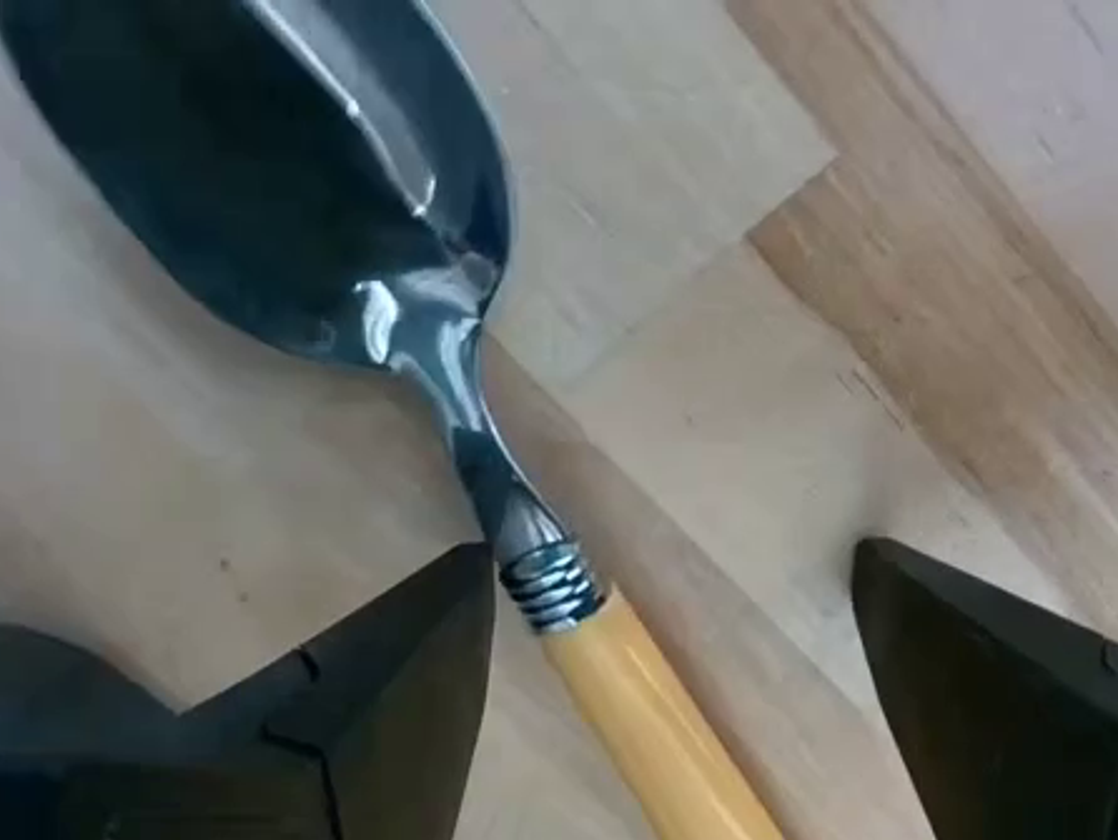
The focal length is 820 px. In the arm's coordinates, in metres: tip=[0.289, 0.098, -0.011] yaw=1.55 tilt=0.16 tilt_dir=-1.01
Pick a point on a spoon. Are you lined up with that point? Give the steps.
Spoon: at (274, 126)
Spot straight below the gripper: (697, 585)
Gap right in the image ≈ -0.044 m
Gap up in the image ≈ 0.057 m
Image right, in the arm's axes = (cos(yaw), sin(yaw)) = (cos(1.55), sin(1.55)) = (0.021, 1.000)
Image up, in the arm's axes = (-sin(yaw), cos(yaw)) = (-1.000, 0.021)
Move = gap right · image right + gap up · image up = -0.044 · (0.021, 1.000) + 0.057 · (-1.000, 0.021) = (-0.058, -0.043) m
Goal = tip + move = (0.289, 0.098) + (-0.058, -0.043) = (0.231, 0.055) m
Distance to move = √((-0.058)² + (-0.043)²) = 0.072 m
Lined up (within 0.02 m)? 0.072 ≥ 0.02, so no
